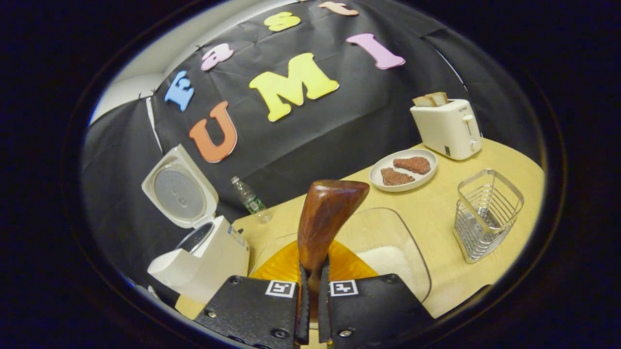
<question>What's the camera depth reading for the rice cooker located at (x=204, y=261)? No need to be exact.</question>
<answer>Estimated at 0.20 m.</answer>
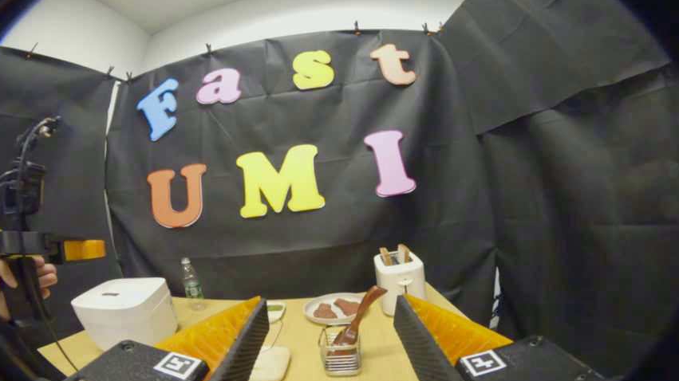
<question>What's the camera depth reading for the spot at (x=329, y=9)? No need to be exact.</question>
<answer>Estimated at 1.46 m.</answer>
